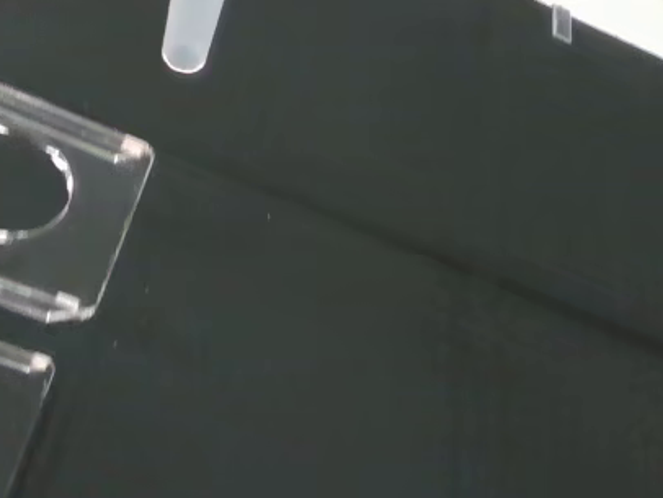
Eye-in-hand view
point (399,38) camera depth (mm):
761
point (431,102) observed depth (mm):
735
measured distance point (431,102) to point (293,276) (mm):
218
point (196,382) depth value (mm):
518
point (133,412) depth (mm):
494
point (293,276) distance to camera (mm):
585
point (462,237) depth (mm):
665
